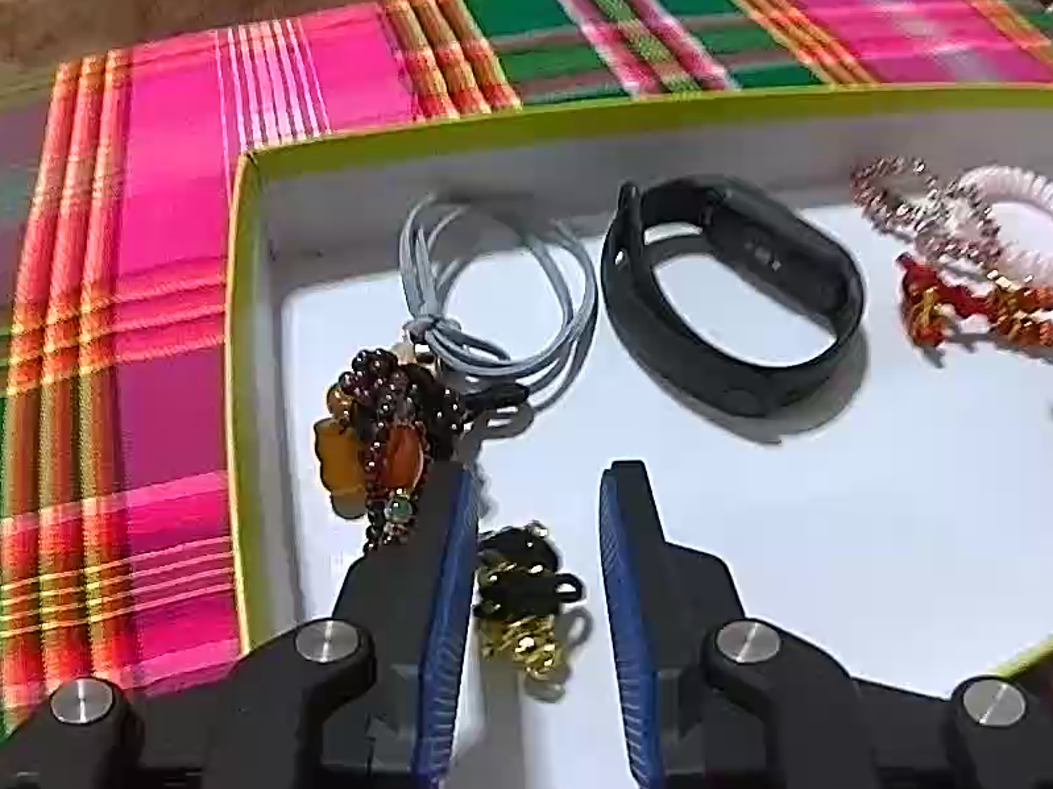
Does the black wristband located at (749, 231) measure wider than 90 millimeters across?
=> No
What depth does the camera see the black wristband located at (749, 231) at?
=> Roughly 196 millimeters
